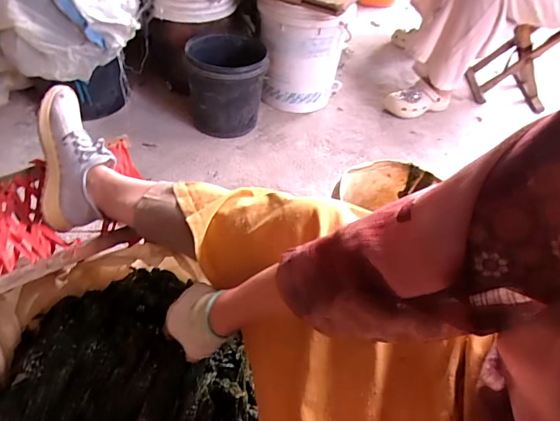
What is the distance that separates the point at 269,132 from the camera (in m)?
1.299

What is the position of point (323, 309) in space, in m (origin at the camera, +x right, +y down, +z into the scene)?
(0.040, 0.091, 0.370)

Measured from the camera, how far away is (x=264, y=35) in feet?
4.285

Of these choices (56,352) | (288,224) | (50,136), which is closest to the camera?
(288,224)

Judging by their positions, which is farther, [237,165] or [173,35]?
[173,35]

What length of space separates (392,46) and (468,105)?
0.557 m

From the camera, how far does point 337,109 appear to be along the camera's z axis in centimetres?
147.3

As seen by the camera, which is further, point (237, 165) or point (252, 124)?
point (252, 124)

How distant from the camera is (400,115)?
4.787 ft

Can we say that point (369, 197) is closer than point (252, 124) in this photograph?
Yes

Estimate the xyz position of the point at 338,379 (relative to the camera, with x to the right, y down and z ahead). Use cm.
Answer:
(6.4, 18.6, 44.5)

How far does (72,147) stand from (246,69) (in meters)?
0.609

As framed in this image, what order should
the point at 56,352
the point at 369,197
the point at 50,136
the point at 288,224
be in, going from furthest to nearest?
the point at 369,197 > the point at 50,136 > the point at 56,352 > the point at 288,224

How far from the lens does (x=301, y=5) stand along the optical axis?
1225mm

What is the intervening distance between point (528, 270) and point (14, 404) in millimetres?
660

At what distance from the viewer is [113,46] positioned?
110.6cm

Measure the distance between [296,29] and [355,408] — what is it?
114.0cm

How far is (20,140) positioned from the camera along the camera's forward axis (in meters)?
1.161

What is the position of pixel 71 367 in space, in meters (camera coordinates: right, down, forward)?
(-0.298, 0.224, 0.553)

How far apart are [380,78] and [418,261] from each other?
1622 millimetres

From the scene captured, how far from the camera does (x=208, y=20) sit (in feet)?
4.322

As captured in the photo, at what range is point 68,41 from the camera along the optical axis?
1.039 meters

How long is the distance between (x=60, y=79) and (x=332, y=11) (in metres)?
0.837
